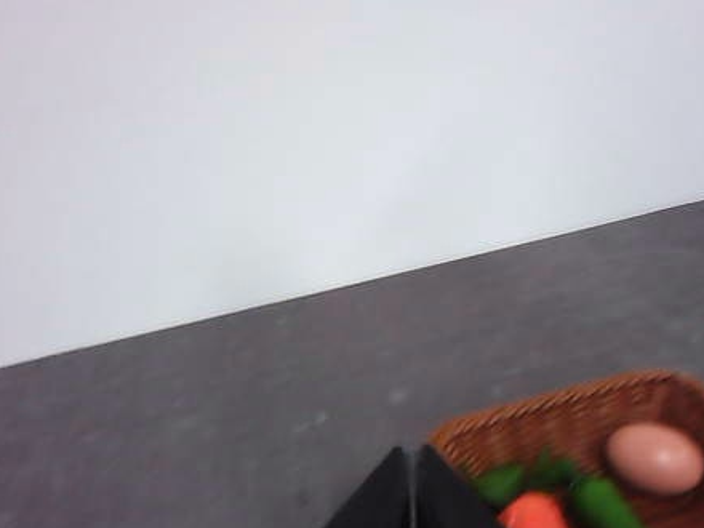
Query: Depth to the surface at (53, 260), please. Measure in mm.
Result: 713 millimeters
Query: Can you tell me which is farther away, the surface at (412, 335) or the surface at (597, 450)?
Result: the surface at (412, 335)
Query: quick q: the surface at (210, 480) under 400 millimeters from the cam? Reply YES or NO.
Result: NO
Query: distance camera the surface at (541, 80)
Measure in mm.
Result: 736 millimeters
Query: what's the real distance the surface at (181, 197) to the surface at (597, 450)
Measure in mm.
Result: 444 millimeters
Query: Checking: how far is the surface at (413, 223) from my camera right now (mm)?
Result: 776 millimeters
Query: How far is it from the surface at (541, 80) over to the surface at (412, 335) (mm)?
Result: 293 millimeters
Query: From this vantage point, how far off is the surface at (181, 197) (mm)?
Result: 712 millimeters
